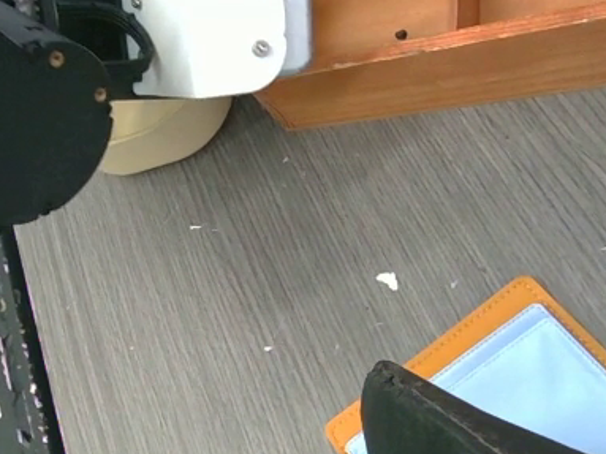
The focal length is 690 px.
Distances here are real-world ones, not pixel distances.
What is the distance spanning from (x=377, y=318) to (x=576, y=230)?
8.4 centimetres

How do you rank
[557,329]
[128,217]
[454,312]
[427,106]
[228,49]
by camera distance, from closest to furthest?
[228,49], [557,329], [454,312], [427,106], [128,217]

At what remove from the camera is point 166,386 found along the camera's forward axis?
33.3 cm

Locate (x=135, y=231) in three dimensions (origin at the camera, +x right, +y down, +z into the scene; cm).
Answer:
(-9.3, 0.2, 37.2)

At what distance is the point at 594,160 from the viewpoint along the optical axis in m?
0.297

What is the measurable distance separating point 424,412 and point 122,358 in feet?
0.855

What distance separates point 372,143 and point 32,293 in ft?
0.695

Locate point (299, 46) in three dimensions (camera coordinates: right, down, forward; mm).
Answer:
(-2, -63, 251)

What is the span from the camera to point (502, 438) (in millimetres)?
102

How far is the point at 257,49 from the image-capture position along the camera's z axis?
24.5 cm

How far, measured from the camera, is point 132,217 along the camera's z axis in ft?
1.230

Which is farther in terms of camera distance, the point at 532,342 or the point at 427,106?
the point at 427,106

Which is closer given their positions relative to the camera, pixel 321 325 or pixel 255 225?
pixel 321 325

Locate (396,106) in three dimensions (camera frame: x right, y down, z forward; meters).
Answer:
(0.040, -0.053, 0.327)

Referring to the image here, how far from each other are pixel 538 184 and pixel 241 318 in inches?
5.51

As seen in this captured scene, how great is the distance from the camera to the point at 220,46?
24.3cm

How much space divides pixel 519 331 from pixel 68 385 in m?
0.227

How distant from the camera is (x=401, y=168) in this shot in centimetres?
32.6

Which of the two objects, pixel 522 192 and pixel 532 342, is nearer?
pixel 532 342

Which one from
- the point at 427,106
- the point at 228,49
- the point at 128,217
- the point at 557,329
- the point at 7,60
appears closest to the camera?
the point at 7,60

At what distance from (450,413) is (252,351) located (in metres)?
0.217

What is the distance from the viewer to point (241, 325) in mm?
329

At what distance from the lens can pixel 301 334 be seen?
0.317 m
